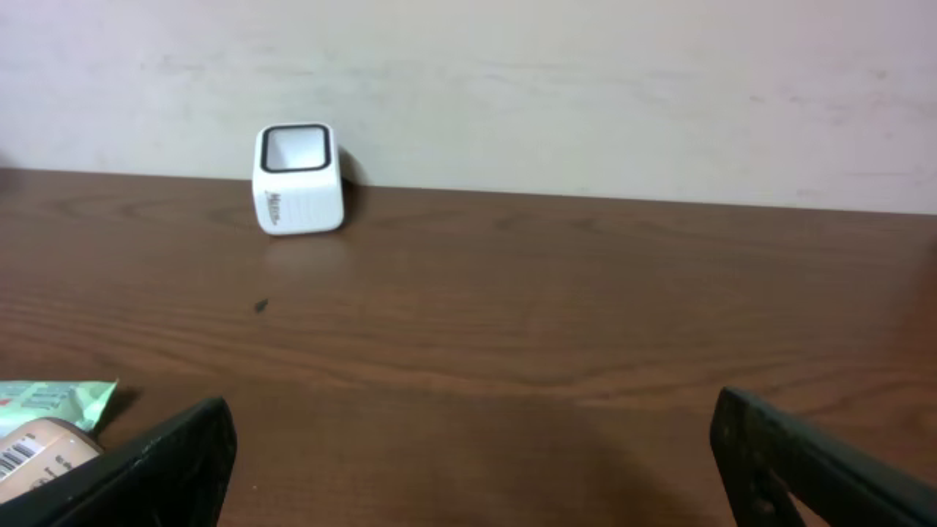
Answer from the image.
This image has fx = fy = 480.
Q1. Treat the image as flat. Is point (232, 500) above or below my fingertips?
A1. below

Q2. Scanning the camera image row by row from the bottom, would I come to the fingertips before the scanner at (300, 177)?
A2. yes

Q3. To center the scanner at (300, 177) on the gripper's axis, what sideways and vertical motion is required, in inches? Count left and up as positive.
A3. (6.4, -1.9)

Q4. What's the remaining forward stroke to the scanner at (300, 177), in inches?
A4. 15.2

